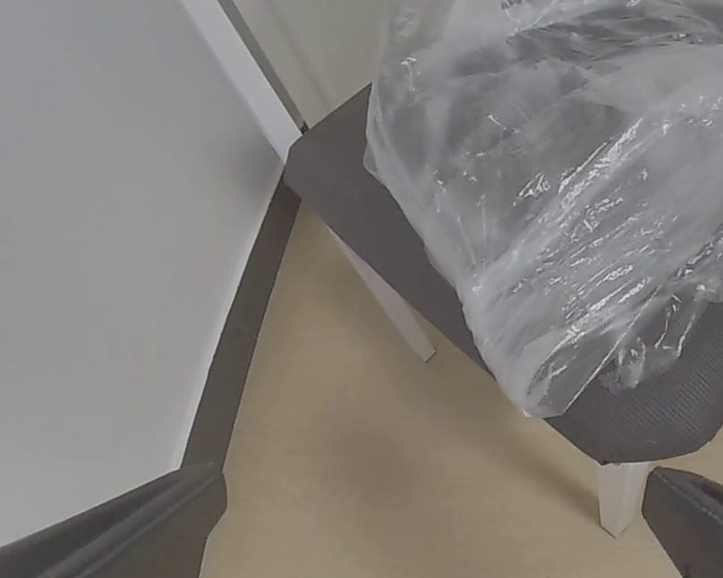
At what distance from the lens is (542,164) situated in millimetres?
151

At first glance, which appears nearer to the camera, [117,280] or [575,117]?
[575,117]

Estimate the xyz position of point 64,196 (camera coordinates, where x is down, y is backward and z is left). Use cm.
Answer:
(-11.9, -58.3, 41.2)

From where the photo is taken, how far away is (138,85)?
706mm

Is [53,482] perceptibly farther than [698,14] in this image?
Yes

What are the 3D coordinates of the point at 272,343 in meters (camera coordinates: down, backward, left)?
(0.103, -0.886, 0.170)

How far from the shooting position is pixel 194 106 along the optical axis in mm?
832

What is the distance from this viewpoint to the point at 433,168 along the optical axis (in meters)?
0.179

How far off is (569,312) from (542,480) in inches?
19.67

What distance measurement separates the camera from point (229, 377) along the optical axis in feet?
2.694

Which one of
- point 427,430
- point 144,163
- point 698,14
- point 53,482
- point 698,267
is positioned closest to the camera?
point 698,267

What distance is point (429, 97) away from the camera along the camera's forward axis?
0.196 m

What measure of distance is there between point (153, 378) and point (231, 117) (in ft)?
1.801

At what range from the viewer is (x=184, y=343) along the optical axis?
0.755 meters

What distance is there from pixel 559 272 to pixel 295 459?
66.6 cm

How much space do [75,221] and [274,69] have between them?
36.8 centimetres

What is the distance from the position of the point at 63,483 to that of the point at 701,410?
2.172ft

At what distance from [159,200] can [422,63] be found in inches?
25.63

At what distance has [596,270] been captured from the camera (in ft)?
0.441

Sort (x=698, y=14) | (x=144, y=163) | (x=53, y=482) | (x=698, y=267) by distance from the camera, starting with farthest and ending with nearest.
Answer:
(x=144, y=163), (x=53, y=482), (x=698, y=14), (x=698, y=267)

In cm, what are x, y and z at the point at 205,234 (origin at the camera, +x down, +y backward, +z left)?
(-9.5, -83.1, 28.5)

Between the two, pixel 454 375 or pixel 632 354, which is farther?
pixel 454 375

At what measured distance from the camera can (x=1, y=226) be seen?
0.499 metres
